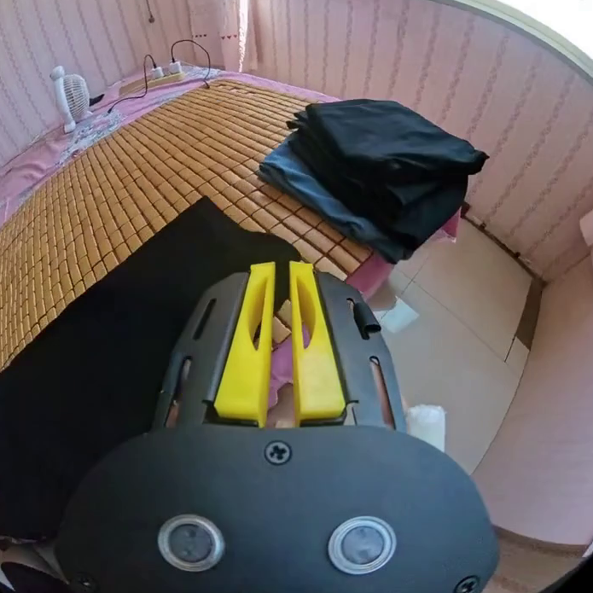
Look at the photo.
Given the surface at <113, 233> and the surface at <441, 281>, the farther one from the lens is the surface at <441, 281>.
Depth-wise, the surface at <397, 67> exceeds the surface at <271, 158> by 14.4 in.
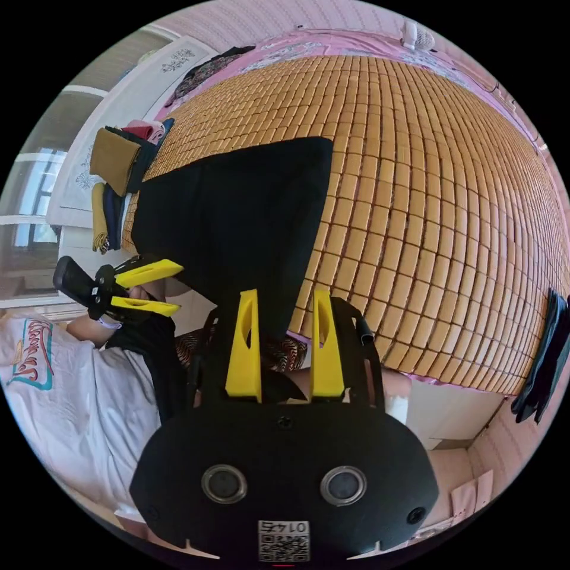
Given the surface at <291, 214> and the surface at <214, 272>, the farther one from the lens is the surface at <214, 272>.
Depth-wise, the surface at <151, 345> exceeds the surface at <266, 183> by 3.2 in.
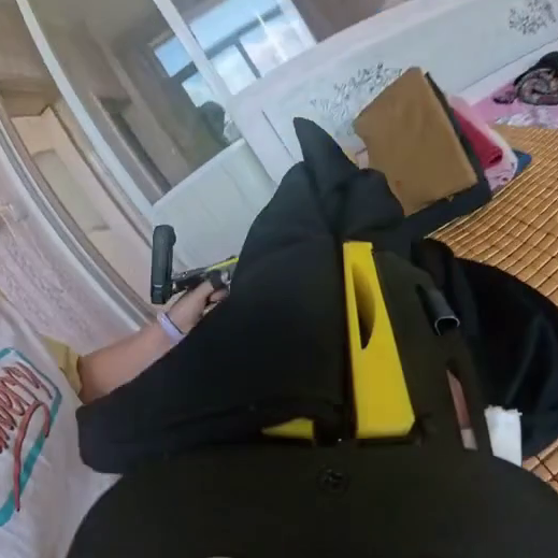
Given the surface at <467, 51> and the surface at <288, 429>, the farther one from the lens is the surface at <467, 51>.
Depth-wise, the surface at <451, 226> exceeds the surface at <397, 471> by 18.9 in.
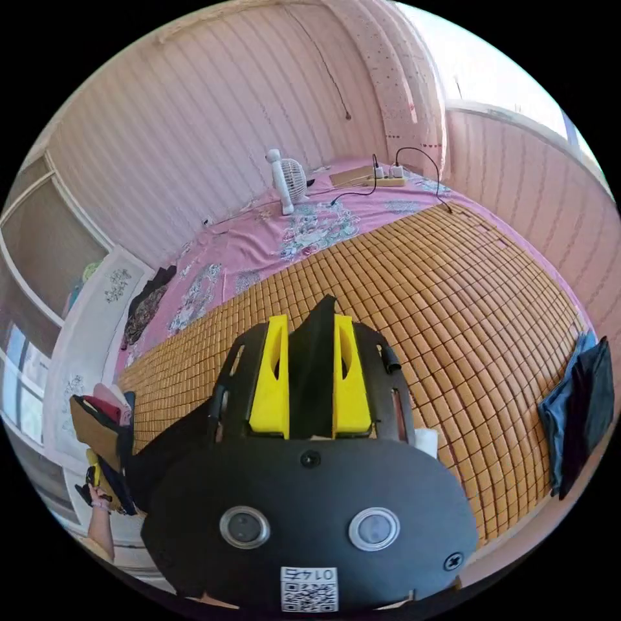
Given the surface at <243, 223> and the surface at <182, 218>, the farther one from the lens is the surface at <182, 218>.
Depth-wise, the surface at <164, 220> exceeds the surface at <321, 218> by 20.4 in.
